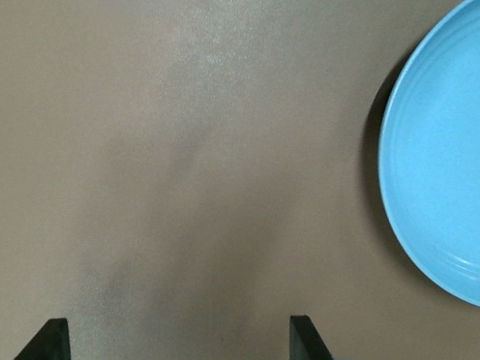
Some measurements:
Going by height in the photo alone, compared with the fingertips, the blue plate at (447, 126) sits higher.
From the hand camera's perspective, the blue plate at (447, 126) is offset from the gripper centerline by 3.5 inches up.
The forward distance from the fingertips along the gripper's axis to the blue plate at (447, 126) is 2.9 inches.
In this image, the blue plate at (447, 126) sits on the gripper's right.
